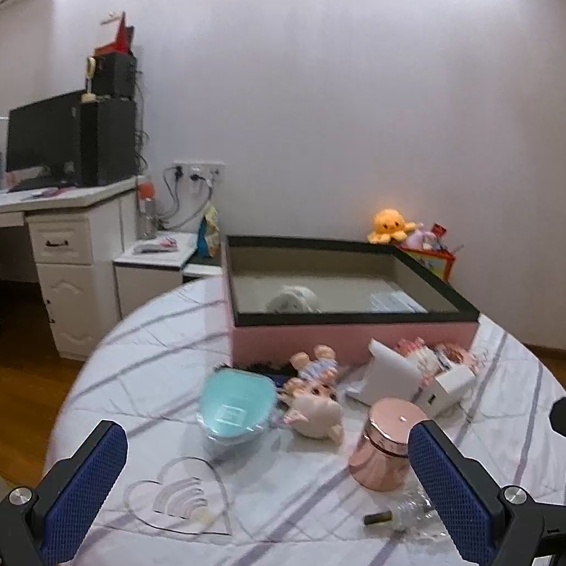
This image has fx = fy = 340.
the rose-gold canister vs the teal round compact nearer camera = the rose-gold canister
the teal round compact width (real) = 50 millimeters
